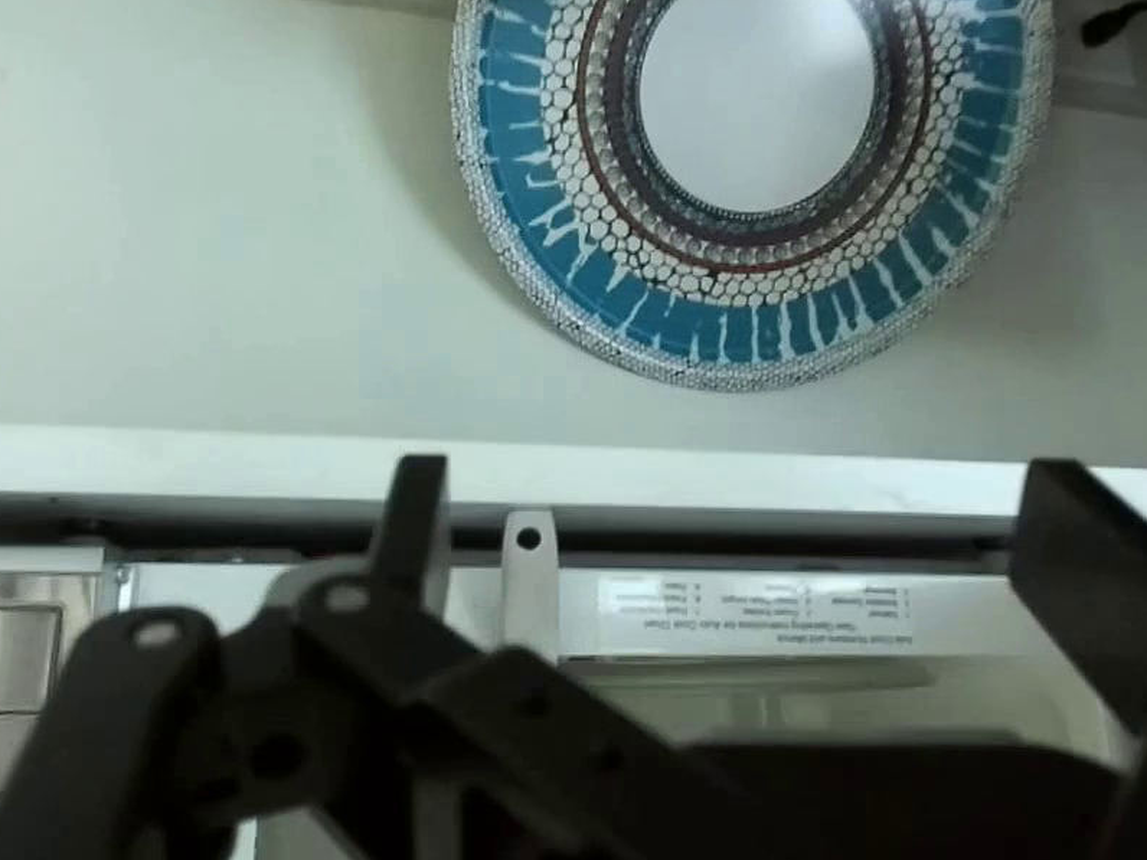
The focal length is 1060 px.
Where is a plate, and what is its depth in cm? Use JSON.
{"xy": [747, 110], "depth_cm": 74.3}
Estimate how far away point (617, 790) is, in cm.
8.1
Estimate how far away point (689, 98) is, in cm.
73.4
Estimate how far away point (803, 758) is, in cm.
9.4
